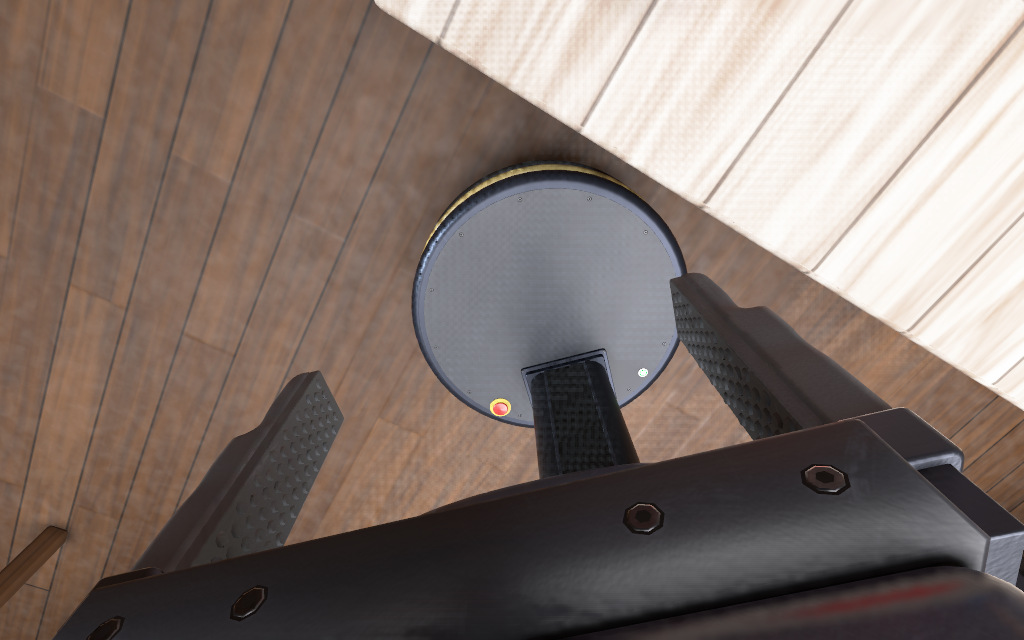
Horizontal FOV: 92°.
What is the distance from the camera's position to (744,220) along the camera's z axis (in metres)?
0.482

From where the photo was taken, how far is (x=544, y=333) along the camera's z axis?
3.431 ft

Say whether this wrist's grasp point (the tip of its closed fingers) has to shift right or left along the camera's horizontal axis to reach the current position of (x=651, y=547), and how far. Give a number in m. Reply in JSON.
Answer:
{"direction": "right", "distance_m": 0.020}

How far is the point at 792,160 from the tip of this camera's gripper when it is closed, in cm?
43.3

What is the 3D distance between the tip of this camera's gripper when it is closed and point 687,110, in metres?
0.381

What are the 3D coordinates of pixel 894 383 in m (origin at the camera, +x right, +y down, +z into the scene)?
(1.094, 0.182, 1.418)

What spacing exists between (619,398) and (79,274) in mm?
1358

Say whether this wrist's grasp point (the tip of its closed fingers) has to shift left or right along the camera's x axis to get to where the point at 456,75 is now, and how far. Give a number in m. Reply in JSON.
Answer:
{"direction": "left", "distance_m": 0.115}

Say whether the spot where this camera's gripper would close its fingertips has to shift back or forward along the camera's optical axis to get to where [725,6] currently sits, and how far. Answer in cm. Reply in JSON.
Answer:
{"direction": "forward", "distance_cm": 25.2}

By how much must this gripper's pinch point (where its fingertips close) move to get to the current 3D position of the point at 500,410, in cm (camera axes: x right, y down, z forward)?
(-2.1, 19.3, 95.6)

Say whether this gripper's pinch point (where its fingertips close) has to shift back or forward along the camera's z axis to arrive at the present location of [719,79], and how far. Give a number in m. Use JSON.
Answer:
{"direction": "forward", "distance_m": 0.275}

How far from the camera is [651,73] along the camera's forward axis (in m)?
0.427

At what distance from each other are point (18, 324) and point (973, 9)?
74.92 inches

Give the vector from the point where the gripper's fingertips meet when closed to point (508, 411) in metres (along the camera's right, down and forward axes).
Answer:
(-0.003, 0.197, 0.968)

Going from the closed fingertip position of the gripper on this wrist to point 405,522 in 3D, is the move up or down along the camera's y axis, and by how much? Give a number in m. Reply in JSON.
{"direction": "down", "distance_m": 0.017}

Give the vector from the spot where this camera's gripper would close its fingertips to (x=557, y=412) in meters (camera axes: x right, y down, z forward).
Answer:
(0.089, 0.161, 0.764)

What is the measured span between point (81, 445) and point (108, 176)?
2.730 ft

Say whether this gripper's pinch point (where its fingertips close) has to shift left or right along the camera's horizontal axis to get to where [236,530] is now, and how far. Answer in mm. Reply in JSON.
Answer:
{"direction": "left", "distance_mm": 53}

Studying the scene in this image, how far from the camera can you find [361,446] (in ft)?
4.834

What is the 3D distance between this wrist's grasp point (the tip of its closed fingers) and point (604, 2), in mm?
376
